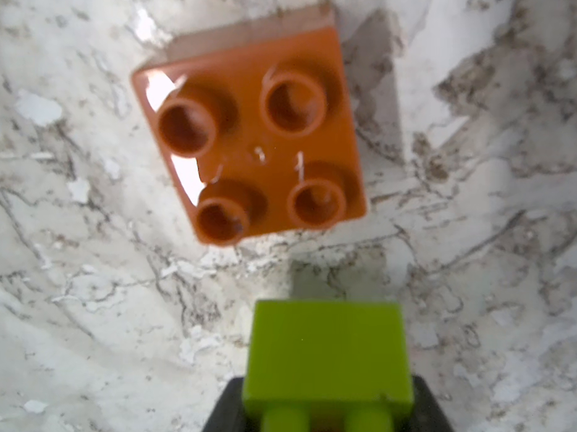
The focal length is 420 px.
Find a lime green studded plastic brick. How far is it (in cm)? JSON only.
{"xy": [326, 365], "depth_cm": 7.9}
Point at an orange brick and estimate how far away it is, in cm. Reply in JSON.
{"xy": [244, 92], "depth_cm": 6.1}
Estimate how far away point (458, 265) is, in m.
0.104
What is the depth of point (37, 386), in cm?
12.9
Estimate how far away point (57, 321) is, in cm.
11.5
